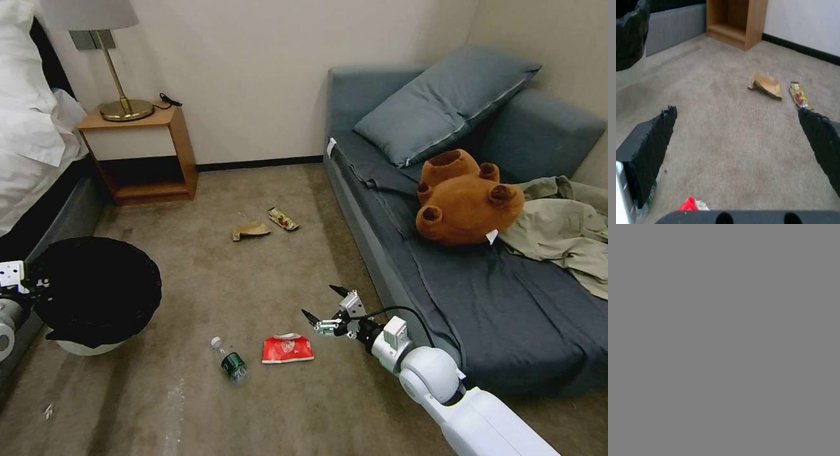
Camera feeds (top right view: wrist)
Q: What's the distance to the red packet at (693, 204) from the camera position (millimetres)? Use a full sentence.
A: The z-distance from the camera to the red packet at (693, 204) is 386 mm.
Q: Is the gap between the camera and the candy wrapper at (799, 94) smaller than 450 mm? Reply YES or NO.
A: NO
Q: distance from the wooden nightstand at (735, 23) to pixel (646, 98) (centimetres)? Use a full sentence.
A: The actual distance between the wooden nightstand at (735, 23) and pixel (646, 98) is close to 105.8 cm.
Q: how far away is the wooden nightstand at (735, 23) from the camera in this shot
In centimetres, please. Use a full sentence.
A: Looking through the camera, the wooden nightstand at (735, 23) is about 146.2 cm away.
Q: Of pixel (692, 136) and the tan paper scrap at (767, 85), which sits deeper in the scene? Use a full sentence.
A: Given pixel (692, 136) and the tan paper scrap at (767, 85), the farther one from the lens is the tan paper scrap at (767, 85).
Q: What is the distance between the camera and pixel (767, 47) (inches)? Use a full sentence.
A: The distance from the camera to pixel (767, 47) is 51.1 in.
